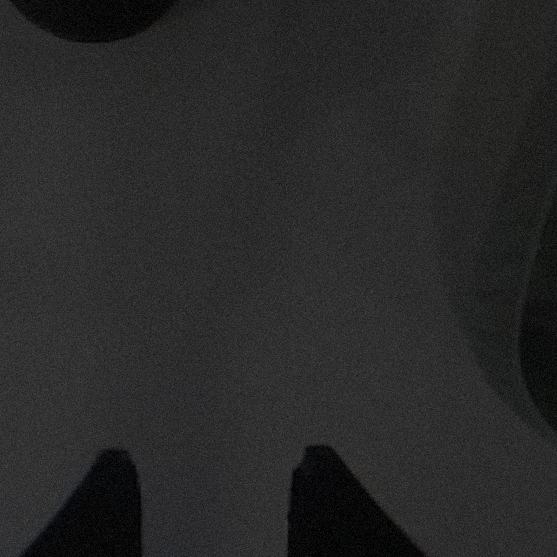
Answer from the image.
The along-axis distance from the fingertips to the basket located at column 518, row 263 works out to 10.9 cm.
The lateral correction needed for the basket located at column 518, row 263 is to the right.
